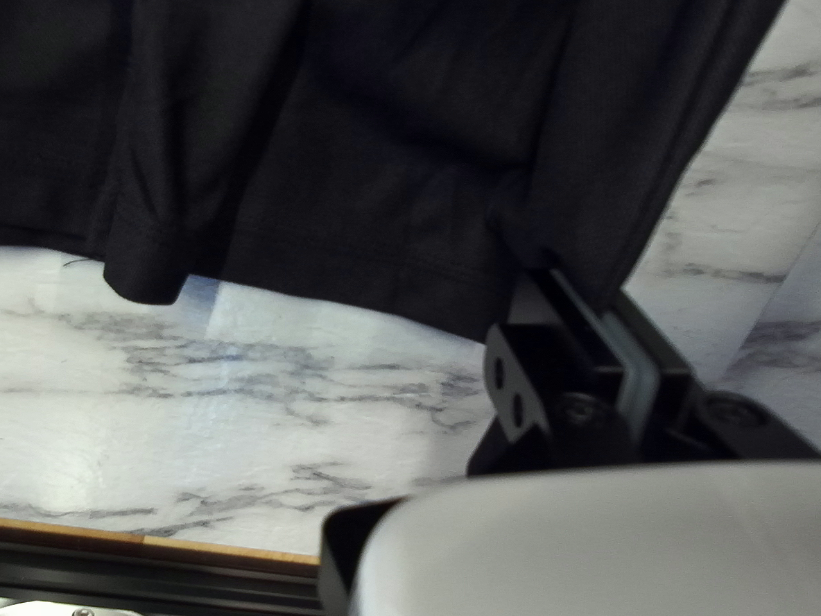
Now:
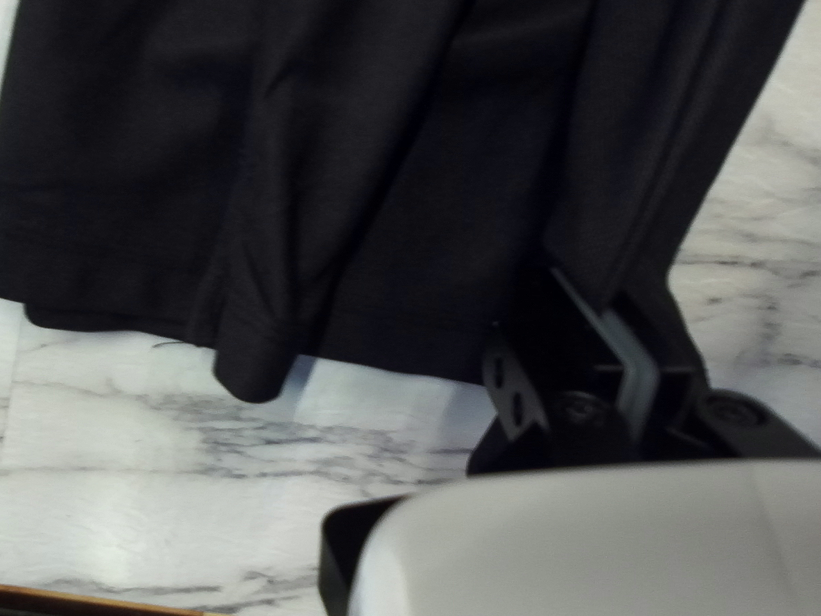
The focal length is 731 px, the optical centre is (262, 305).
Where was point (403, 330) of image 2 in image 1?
[311, 242]
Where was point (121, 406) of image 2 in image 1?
[44, 326]
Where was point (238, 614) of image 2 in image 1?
[176, 537]
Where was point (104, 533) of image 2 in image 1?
[37, 456]
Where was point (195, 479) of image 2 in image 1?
[123, 399]
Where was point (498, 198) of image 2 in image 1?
[392, 107]
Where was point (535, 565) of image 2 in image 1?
on the gripper
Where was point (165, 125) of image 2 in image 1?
[61, 37]
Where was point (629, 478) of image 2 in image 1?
on the gripper
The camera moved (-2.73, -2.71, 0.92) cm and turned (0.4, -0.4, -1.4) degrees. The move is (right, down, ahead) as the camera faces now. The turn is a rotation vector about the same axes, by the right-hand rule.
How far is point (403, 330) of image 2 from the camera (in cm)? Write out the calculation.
In image 1: (311, 242)
Lens distortion: small
With the camera's turn undone = (311, 242) rotated by (-0.4, 0.4, 1.4) degrees = (318, 248)
Disparity in x = 318 - 403 = -85 px
Pixels from centre = 318 - 262 = 56 px
Depth = (focal length * move right - pixels from centre * move ahead) / disparity = (731 * (-2.73) - 56 * 0.92) / (-85) = (-1995.63 - 51.52) / (-85) = -2047.15 / (-85) = 24.1 cm
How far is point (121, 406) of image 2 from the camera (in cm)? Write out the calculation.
In image 1: (44, 326)
Lens distortion: small
With the camera's turn undone = (44, 326) rotated by (-0.4, 0.4, 1.4) degrees = (49, 326)
Disparity in y = 326 - 406 = -80 px
Pixels from centre = 326 - 305 = 21 px
Depth = (focal length * move down - pixels from centre * move ahead) / disparity = (731 * (-2.71) - 21 * 0.92) / (-80) = (-1981.01 - 19.32) / (-80) = -2000.33 / (-80) = 25.0 cm
